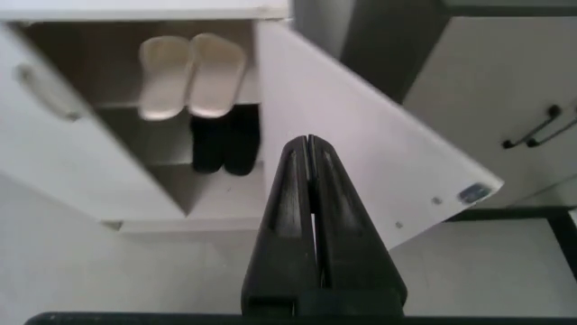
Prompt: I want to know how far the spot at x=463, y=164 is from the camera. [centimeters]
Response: Roughly 23.4 cm.

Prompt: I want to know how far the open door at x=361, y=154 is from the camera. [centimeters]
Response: Roughly 32.6 cm.

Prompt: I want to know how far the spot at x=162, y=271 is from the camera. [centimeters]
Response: Roughly 99.6 cm.

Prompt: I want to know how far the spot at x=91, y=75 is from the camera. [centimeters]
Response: Roughly 53.6 cm.

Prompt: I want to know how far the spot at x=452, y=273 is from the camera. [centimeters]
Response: Roughly 103.7 cm.

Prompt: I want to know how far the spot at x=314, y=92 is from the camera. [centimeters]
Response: Roughly 32.7 cm.

